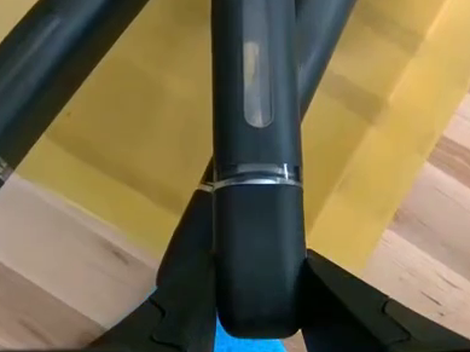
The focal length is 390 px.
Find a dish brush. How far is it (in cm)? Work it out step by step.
Location: (253, 160)
Edges: (213, 159), (302, 157)
Size in pixels = sqrt((302 - 213)**2 + (159 - 157)**2) = 89 px
Physical size ~ 2.4 cm
Depth = focal length * physical size / size in pixels = 390 * 2.4 / 89 = 10.5 cm
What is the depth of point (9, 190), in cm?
22.0
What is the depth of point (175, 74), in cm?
21.7
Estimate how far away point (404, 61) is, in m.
0.215
